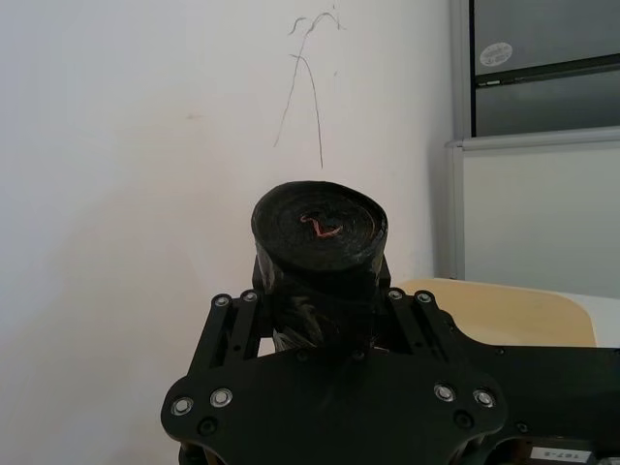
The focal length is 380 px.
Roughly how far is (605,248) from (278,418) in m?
1.106

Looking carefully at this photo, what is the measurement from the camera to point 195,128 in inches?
10.60

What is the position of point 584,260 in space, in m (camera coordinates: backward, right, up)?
(-0.952, 0.695, -0.067)

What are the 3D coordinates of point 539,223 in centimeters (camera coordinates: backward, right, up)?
(-97.9, 59.5, 2.7)

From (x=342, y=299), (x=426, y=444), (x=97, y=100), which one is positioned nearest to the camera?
(x=426, y=444)

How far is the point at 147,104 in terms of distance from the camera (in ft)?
0.763

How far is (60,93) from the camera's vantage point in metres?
0.188

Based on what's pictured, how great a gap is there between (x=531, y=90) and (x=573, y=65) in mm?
131

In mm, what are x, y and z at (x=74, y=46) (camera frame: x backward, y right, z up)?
(-191, -119, 95)

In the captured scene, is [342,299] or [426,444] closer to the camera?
[426,444]

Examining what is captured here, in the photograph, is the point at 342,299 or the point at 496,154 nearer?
the point at 342,299

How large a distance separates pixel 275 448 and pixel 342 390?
0.025m

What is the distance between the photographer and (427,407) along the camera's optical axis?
0.325ft

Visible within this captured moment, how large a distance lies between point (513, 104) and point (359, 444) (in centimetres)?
150.9

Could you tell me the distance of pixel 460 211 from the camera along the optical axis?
1065 millimetres

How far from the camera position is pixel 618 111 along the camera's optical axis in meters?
1.182

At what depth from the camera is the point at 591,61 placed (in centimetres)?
119.0

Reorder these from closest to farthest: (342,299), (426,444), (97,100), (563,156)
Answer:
(426,444) → (342,299) → (97,100) → (563,156)

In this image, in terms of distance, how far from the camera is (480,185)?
1.020m

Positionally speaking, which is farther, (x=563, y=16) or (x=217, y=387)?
(x=563, y=16)

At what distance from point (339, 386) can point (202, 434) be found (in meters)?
0.038

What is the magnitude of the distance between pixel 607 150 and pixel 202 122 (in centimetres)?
97.6

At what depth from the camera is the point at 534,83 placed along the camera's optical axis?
4.195ft
